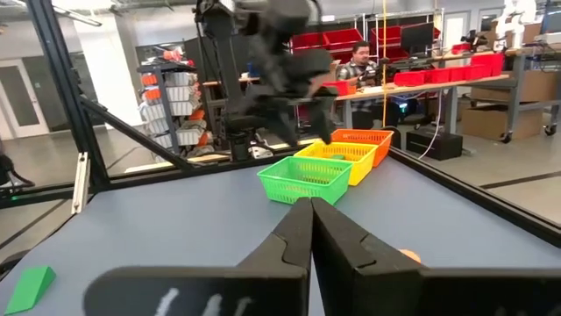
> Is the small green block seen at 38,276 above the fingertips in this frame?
No.
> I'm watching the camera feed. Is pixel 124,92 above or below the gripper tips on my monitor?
Pixel 124,92 appears above the gripper tips in the image.
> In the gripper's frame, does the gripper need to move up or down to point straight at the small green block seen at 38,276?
You'd move down.
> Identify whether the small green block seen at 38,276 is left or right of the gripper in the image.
I'd say left.
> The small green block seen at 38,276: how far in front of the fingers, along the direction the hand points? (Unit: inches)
Looks like 7.4 in.
